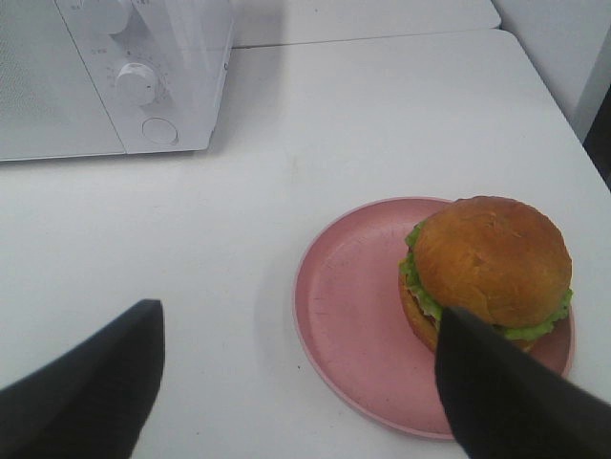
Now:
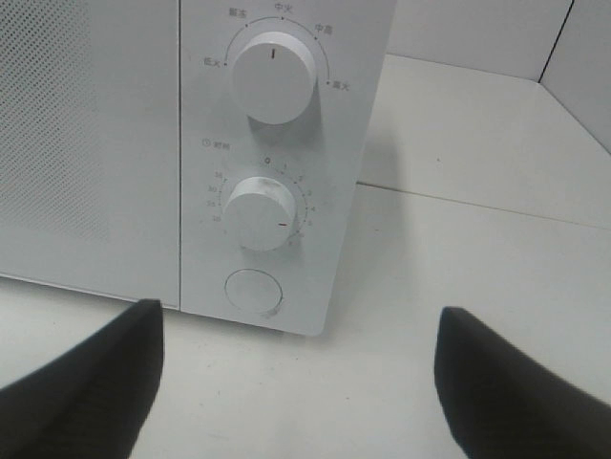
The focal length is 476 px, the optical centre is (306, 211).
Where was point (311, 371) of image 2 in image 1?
[209, 168]
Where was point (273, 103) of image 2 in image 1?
[111, 22]
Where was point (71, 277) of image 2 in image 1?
[60, 149]
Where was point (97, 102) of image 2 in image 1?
[29, 45]
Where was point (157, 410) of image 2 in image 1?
[125, 202]
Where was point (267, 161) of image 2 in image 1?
[129, 53]
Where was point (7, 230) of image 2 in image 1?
[15, 130]
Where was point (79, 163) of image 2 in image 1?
[35, 81]
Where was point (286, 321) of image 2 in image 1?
[186, 144]
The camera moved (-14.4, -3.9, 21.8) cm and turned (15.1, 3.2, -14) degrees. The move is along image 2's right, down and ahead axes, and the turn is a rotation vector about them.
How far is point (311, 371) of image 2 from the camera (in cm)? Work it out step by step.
In image 1: (209, 168)
Lens distortion: small
Corrected for the turn = (209, 168) rotated by (-15.1, -3.2, 14) degrees = (179, 267)
Parallax in x = 179 − 311 = -132 px
Pixels from centre = 179 − 306 = -127 px
Depth = (focal length × move right − pixels from centre × move ahead) / parallax = (476 × (-14.4) − (-127) × 21.8) / (-132) = (-6854.4 − (-2768.6)) / (-132) = -4085.8 / (-132) = 31.0 cm
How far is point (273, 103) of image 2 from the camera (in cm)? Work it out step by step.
In image 1: (111, 22)
Lens distortion: small
Corrected for the turn = (111, 22) rotated by (-15.1, -3.2, 14) degrees = (130, 111)
Parallax in x = 130 − 273 = -143 px
Pixels from centre = 130 − 306 = -176 px
Depth = (focal length × move right − pixels from centre × move ahead) / parallax = (476 × (-14.4) − (-176) × 21.8) / (-143) = (-6854.4 − (-3836.8)) / (-143) = -3017.6 / (-143) = 21.1 cm
